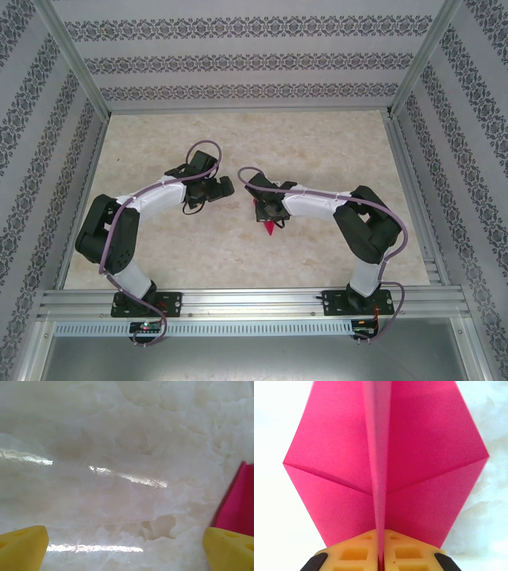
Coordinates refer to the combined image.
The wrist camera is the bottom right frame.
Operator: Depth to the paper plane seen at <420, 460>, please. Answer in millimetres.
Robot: 76 millimetres
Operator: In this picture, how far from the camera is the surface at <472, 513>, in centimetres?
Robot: 9.1 centimetres
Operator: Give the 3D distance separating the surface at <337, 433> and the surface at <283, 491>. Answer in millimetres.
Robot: 53 millimetres
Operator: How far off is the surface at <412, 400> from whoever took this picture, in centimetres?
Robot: 7.0 centimetres
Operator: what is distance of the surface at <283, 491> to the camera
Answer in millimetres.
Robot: 94 millimetres
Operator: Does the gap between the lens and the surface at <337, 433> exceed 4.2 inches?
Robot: no
